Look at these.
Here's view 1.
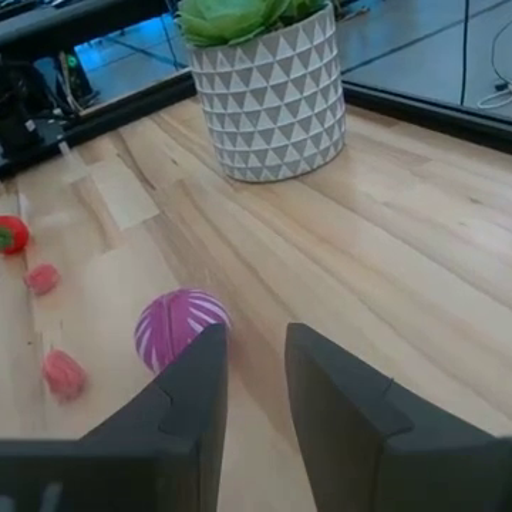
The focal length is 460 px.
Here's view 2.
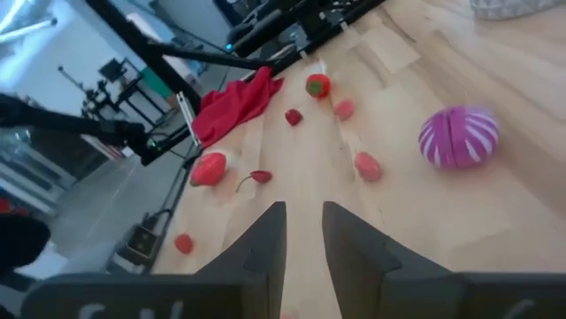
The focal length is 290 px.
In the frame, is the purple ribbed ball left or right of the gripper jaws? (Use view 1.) left
